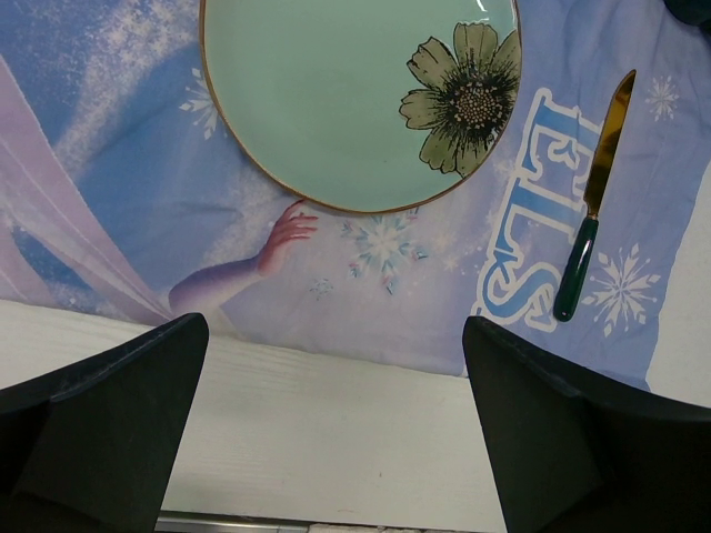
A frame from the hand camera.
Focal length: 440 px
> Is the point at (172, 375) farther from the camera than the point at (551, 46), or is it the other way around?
point at (551, 46)
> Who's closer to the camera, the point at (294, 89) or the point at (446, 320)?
point at (294, 89)
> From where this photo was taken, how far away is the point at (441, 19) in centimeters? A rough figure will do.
28
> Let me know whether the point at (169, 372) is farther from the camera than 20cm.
No
